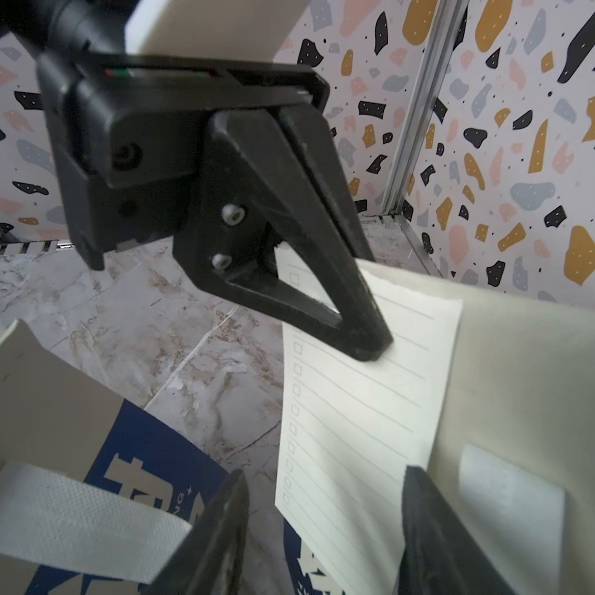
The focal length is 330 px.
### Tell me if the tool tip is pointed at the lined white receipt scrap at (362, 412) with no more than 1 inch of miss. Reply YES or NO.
YES

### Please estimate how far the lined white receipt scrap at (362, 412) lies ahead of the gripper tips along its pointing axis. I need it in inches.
1.1 inches

